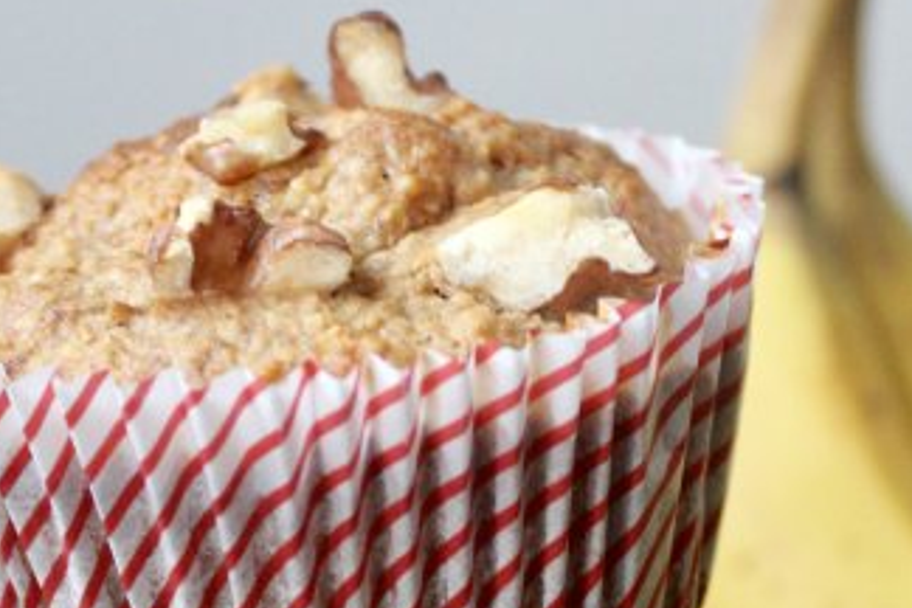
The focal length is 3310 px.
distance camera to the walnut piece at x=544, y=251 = 25.0 cm
